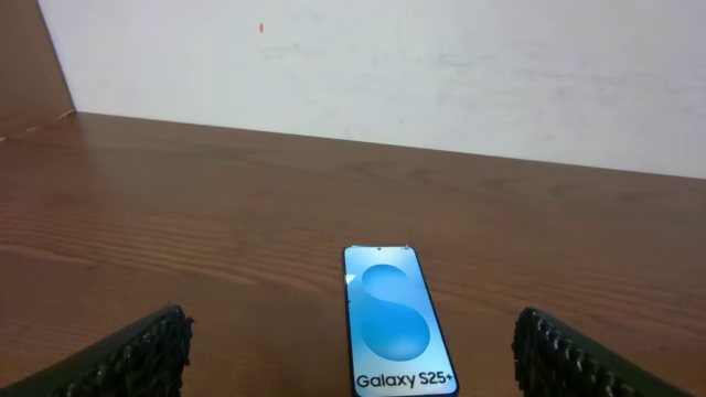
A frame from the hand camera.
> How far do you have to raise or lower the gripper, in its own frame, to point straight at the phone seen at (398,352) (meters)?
Move the gripper 0.151 m down.
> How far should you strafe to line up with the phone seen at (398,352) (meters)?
Around 0.033 m right.
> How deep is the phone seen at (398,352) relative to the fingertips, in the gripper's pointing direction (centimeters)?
Something like 12.1 cm.
